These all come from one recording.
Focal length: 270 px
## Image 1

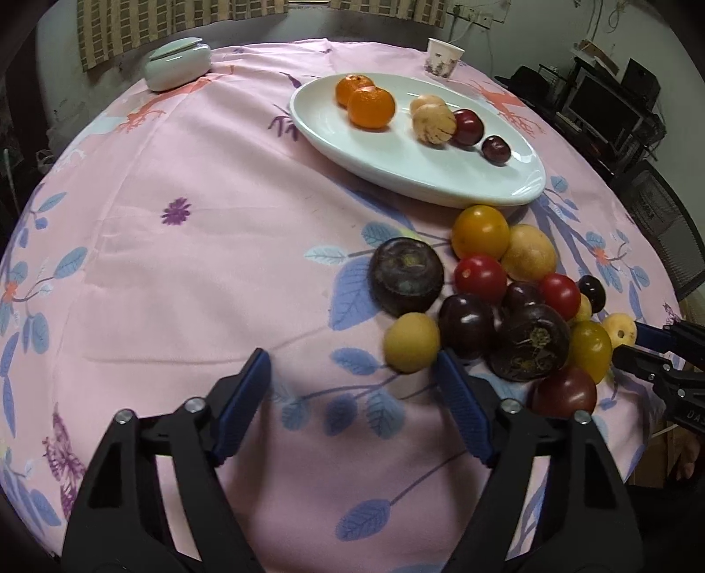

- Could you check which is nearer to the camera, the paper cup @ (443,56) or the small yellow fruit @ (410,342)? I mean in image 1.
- the small yellow fruit
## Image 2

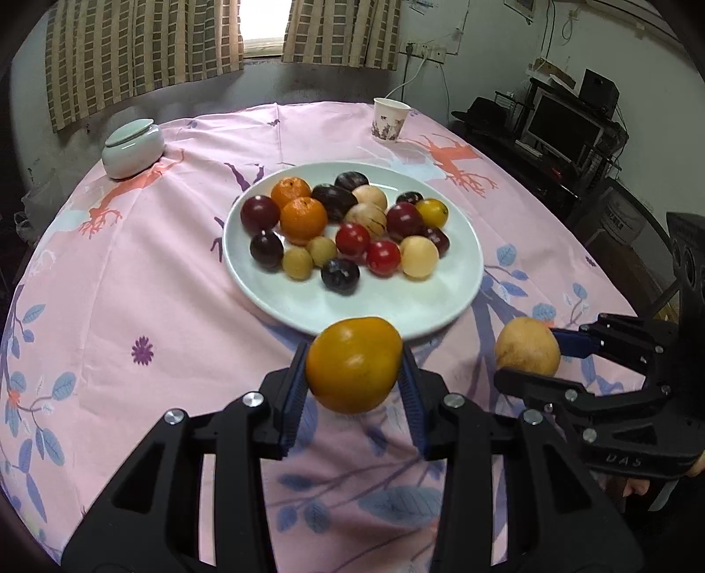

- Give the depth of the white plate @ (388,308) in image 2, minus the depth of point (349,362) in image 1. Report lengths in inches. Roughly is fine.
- 4 in
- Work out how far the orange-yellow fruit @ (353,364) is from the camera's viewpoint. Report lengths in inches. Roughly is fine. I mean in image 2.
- 4 in
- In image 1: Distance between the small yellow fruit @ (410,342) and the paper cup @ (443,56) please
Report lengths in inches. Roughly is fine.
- 21 in
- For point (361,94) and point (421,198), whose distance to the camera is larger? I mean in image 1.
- point (361,94)
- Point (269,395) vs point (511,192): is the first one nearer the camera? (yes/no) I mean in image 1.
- yes
